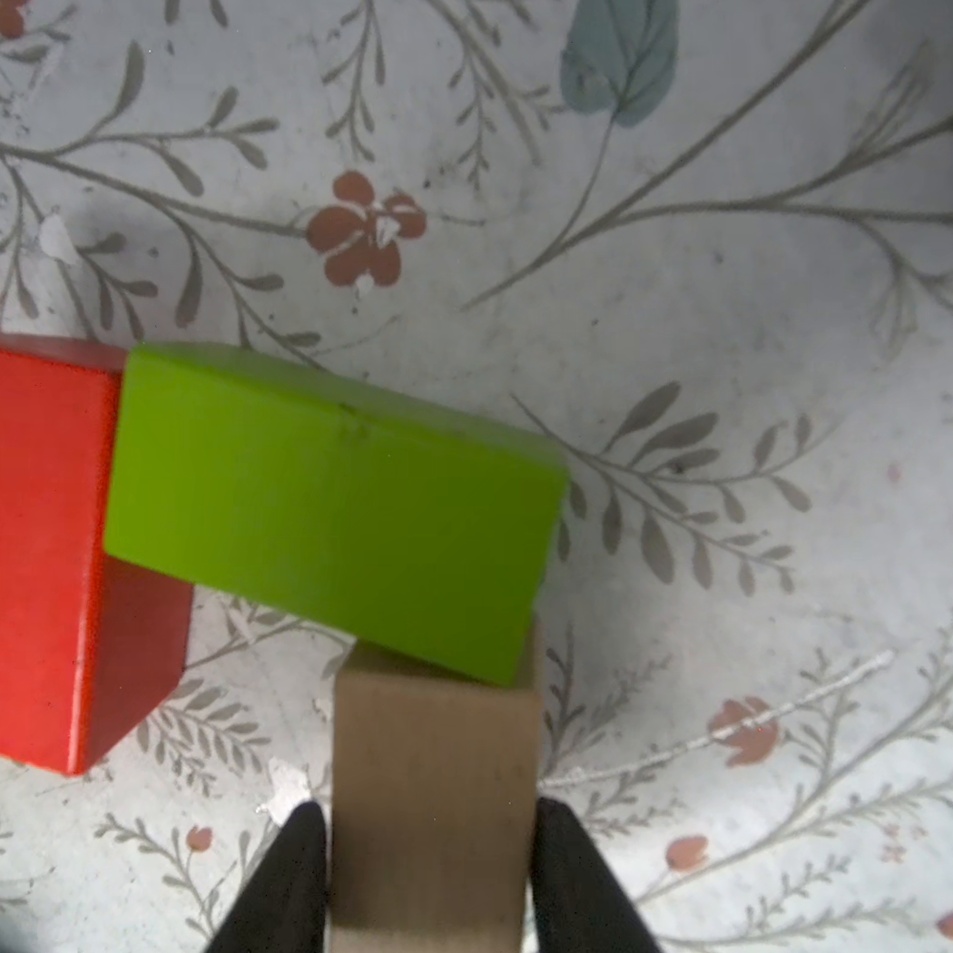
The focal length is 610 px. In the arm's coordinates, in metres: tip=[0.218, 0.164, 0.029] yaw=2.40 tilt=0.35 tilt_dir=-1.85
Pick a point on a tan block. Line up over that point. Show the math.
Tan block: at (435, 803)
Going straight down, the gripper lands at: (441, 836)
Error right in the picture ≈ 0.001 m
Error up in the picture ≈ 0.012 m
Picture right, in the arm's axes = (cos(yaw), sin(yaw)) = (cos(2.40), sin(2.40)) = (-0.737, 0.675)
Picture up, in the arm's axes = (-sin(yaw), cos(yaw)) = (-0.675, -0.737)
Move = error right × picture right + error up × picture up = 0.001 × (-0.737, 0.675) + 0.012 × (-0.675, -0.737) = (-0.009, -0.008) m
Target = tip + move = (0.218, 0.164) + (-0.009, -0.008) = (0.209, 0.156) m
Length of the move = √((-0.009)² + (-0.008)²) = 0.012 m
Already lined up (within 0.02 m)? 0.012 < 0.02, so yes
